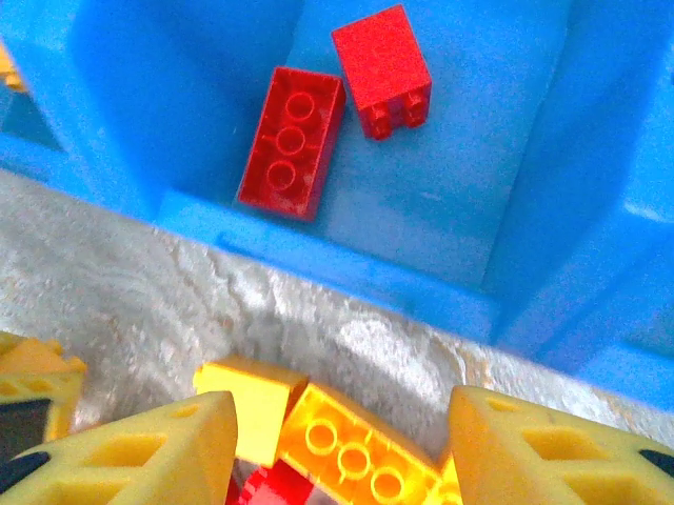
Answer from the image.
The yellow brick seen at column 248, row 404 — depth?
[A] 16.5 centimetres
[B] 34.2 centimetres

A

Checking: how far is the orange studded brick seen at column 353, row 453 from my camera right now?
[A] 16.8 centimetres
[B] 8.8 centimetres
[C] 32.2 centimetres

A

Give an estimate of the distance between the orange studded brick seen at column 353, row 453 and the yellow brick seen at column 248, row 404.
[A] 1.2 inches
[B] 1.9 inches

B

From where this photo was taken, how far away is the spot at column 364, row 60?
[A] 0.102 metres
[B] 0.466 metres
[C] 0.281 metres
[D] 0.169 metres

D

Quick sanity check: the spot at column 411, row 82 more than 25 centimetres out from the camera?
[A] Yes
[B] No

B

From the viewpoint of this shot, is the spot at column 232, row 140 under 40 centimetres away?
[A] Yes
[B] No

A

